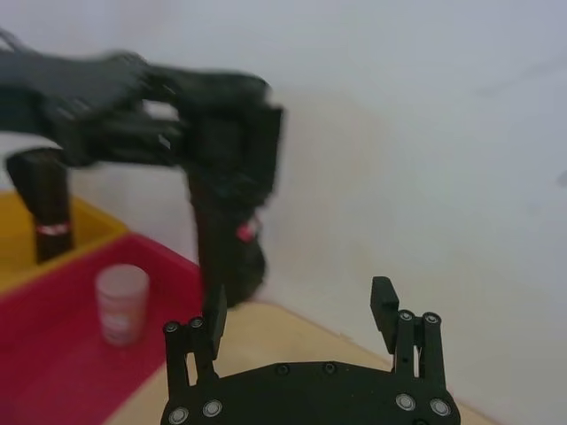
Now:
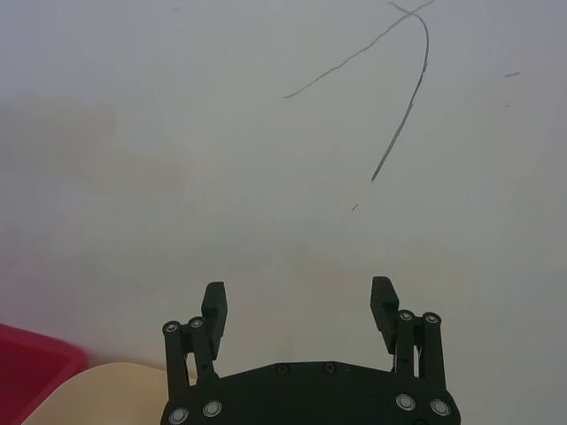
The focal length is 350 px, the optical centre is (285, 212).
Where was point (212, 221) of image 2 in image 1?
[380, 203]
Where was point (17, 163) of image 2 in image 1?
hidden
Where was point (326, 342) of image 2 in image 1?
[468, 337]
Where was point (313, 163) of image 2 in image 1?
[498, 162]
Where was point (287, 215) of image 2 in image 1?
[457, 208]
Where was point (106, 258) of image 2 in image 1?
[275, 220]
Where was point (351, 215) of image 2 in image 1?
[527, 219]
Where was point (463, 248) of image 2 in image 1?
out of view
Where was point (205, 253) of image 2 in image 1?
[365, 231]
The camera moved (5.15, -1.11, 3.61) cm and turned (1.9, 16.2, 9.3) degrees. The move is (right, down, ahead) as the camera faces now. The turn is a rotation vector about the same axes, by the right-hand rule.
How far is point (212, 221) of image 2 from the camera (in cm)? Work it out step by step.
In image 1: (380, 203)
Lens distortion: small
Without the rotation = (380, 203) rotated by (-1.9, -16.2, -9.3) degrees = (278, 208)
Parallax in x = 278 - 212 = 66 px
Pixels from centre = 278 - 285 = -7 px
Depth = (focal length * move right - pixels from centre * move ahead) / parallax = (350 * 5.15 - (-7) * 3.61) / 66 = (1802.5 - (-25.27)) / 66 = 1827.77 / 66 = 27.7 cm
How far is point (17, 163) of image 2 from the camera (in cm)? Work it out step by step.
In image 1: hidden, so can't triangulate
Depth by eye: about 28.5 cm
